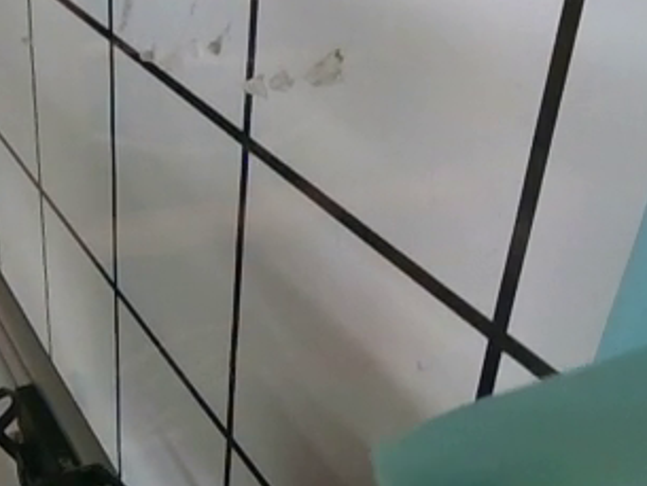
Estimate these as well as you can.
Q1. How far does the spot at x=459, y=113 lie from the point of view of this shot? Answer in mm.
A1. 150 mm

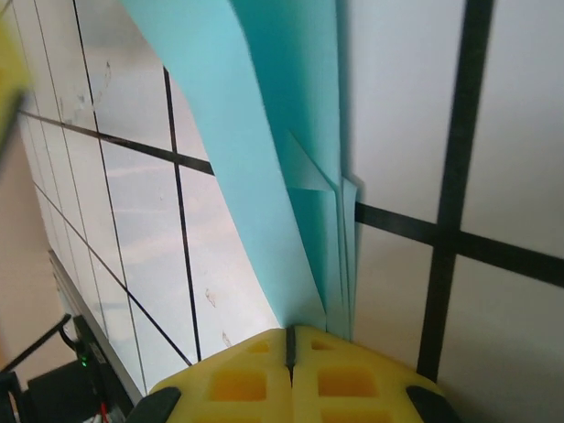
Q2. How far does the spot at x=293, y=342 lie from the point of view of this shot? Answer in mm.
A2. 80 mm

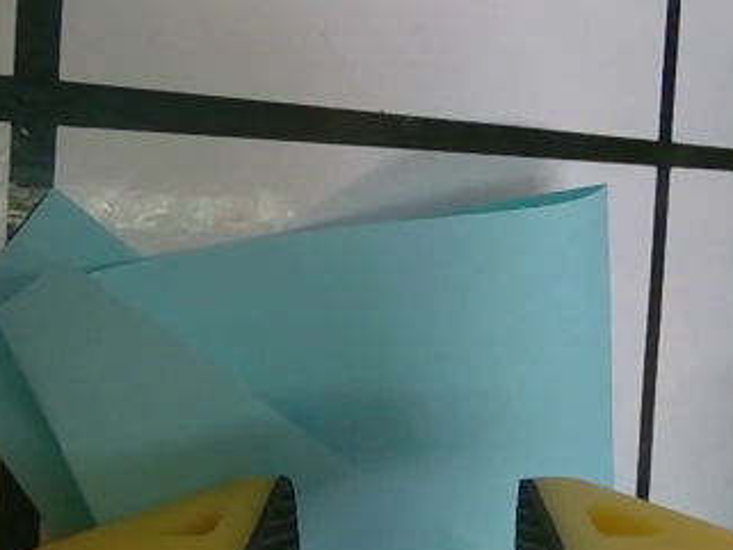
Q3. How far does the spot at x=460, y=167 lie from the point of view of this shot? Answer in mm.
A3. 113 mm

